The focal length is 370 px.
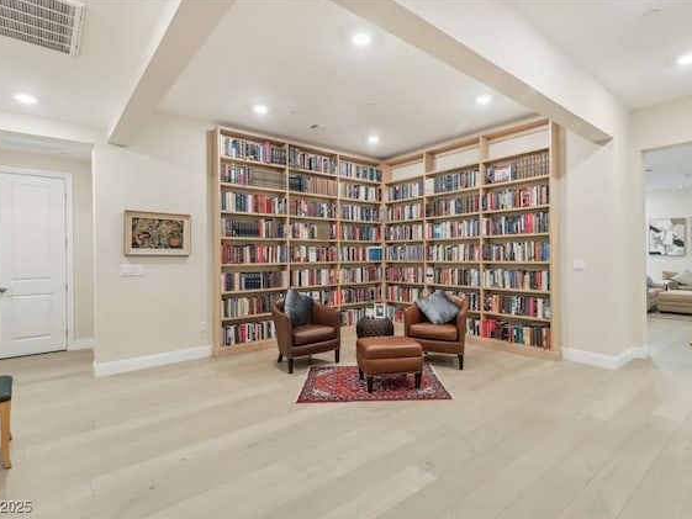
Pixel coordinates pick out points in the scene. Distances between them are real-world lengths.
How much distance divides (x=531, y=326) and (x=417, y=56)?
3484 mm

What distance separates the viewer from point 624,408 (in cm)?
294

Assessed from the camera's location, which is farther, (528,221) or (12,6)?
(528,221)

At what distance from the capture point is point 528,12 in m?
2.57

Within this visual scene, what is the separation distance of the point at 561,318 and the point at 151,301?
16.0ft

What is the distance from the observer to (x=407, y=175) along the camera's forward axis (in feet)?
20.4

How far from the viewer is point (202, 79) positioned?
3.57 m

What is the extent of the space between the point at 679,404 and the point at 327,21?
4.12 m

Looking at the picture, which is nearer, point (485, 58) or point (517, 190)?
point (485, 58)

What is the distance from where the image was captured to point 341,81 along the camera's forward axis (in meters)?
3.58

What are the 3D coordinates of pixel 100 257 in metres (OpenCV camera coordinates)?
(-2.70, -0.03, 4.14)

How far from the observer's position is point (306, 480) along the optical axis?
2.10m

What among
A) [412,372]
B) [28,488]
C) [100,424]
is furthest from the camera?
[412,372]

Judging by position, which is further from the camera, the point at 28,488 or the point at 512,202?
the point at 512,202

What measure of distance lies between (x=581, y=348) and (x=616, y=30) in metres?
3.18

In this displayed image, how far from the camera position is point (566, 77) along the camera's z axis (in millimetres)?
3111

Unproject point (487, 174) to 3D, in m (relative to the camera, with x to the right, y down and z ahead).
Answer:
(1.94, -1.16, 4.98)

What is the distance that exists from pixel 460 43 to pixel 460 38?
0.03 m

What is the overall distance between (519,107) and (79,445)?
516 cm

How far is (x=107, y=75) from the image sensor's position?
3342mm

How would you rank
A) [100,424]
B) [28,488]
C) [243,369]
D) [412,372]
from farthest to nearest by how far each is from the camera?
[243,369]
[412,372]
[100,424]
[28,488]

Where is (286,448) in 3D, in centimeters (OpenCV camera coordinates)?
(-39, 124, 245)

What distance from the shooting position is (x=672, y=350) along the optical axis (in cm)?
460
